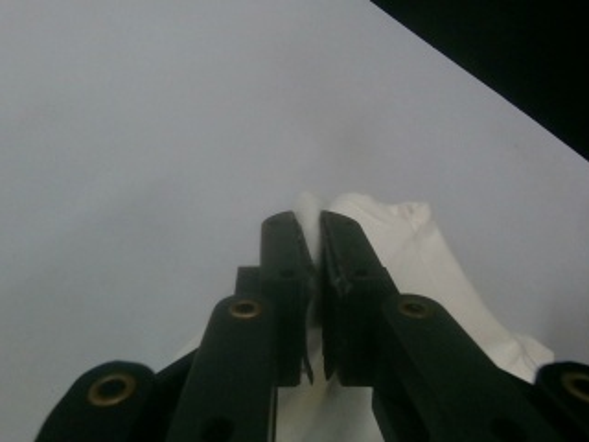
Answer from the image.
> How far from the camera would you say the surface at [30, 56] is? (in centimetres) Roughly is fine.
23 cm
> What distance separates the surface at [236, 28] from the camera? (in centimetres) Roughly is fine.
33 cm
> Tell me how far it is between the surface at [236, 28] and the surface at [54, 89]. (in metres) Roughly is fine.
0.17 m
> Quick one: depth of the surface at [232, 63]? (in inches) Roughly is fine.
12 in
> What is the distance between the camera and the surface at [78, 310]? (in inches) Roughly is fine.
6 in
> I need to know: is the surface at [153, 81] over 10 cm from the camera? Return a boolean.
true
